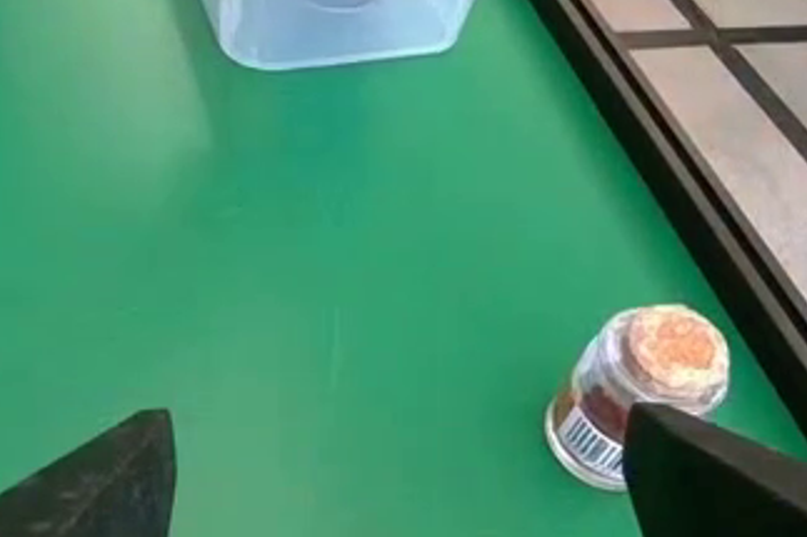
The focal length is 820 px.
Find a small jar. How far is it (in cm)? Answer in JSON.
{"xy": [653, 358], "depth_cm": 23.2}
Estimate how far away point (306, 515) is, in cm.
25.4
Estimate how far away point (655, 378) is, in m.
0.230
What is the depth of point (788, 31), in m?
1.977
